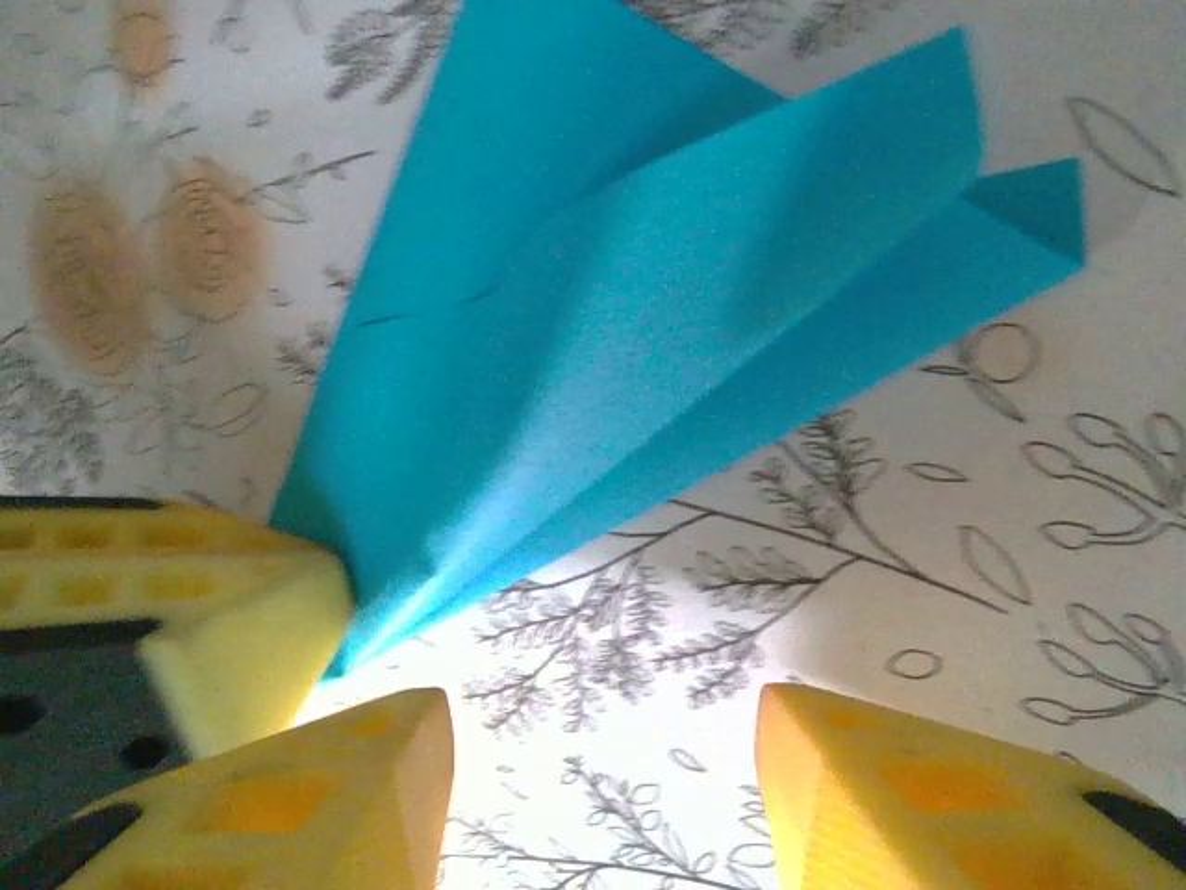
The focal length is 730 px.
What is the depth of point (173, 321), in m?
0.14
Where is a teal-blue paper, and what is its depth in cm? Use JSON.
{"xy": [640, 260], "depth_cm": 9.4}
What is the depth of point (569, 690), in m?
0.12
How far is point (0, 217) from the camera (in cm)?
16.2
